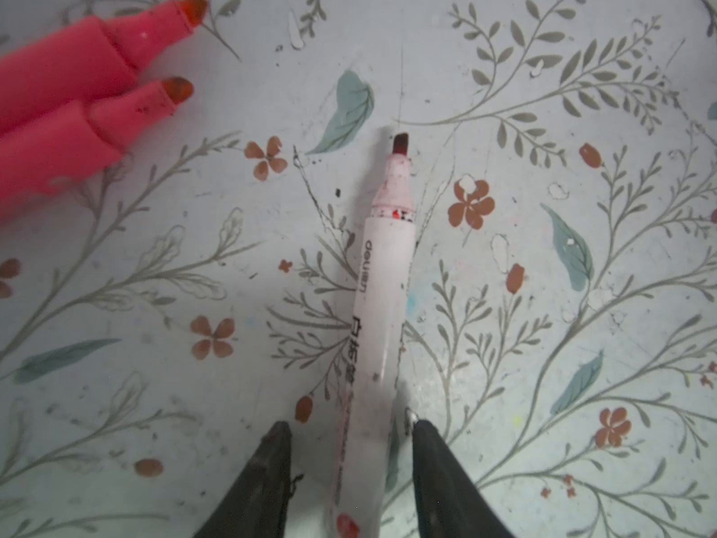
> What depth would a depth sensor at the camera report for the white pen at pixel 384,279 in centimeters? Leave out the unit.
8.6
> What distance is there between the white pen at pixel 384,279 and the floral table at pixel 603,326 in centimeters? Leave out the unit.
8.9
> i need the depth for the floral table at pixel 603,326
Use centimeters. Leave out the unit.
11.2
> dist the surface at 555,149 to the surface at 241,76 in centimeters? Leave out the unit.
10.7
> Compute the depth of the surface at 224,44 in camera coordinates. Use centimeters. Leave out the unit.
9.0
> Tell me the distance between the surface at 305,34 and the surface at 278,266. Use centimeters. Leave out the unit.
6.8
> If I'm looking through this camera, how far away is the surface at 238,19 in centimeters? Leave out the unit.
9.0
